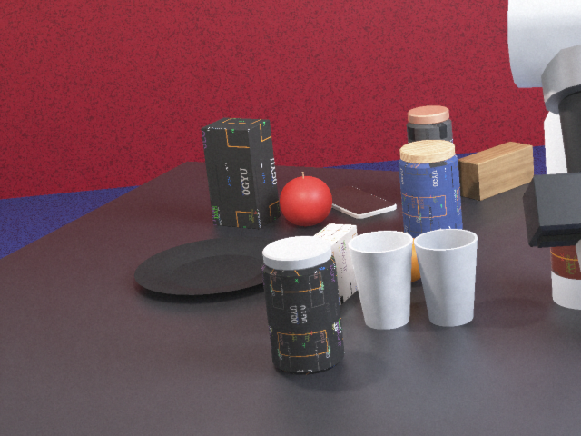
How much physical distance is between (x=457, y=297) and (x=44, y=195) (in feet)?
12.603

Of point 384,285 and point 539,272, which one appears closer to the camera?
point 384,285

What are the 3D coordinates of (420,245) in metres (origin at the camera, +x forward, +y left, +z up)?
(1.696, -0.163, -0.035)

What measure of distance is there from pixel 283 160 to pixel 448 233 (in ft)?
11.761

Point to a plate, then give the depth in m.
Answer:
[205, 266], 1.977 m

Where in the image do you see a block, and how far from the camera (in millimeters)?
[496,170], 2157 millimeters

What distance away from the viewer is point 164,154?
527.5 centimetres

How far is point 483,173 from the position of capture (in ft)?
7.021

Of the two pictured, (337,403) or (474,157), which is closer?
(337,403)

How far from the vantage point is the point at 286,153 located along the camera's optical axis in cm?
526.9

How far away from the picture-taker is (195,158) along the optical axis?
5279mm

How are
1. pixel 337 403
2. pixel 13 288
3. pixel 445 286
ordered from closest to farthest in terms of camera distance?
pixel 337 403 → pixel 445 286 → pixel 13 288

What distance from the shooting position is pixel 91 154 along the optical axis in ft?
17.315

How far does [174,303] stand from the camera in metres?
1.857

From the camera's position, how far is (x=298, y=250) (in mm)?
1569

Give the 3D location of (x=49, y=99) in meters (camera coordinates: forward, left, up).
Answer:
(5.211, 0.929, 0.457)

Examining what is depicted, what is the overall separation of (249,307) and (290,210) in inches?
12.10

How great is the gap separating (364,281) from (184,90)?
360.0cm

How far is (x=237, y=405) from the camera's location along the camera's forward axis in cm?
153.0
